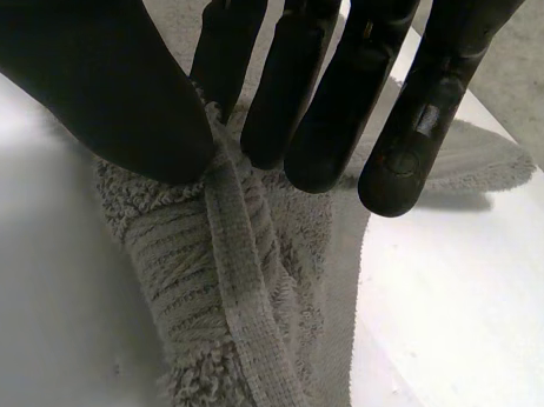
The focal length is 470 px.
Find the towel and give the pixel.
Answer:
(227, 278)

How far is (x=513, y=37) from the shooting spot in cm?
61.4

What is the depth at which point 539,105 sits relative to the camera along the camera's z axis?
2.015ft

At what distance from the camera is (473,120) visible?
57.7 cm

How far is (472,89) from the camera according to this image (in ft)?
2.147

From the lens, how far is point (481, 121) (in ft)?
1.940

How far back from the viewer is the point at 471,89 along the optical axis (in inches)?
25.81
